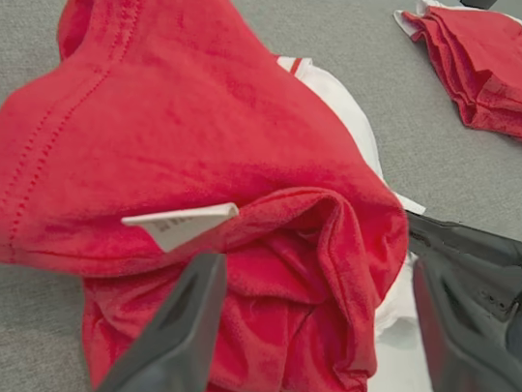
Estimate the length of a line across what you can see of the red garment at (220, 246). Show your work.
Actual span: about 14.8 cm
Edge pixels: (42, 76), (365, 384)
Apparent span = sqrt((365 - 42)^2 + (384 - 76)^2) = 446 px
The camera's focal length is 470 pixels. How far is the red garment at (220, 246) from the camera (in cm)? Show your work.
Distance from the camera = focal length * actual span / apparent span = 470 * 14.8 / 446 = 15.6 cm
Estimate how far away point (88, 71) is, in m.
0.151
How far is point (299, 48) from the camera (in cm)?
32.5
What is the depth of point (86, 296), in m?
0.160
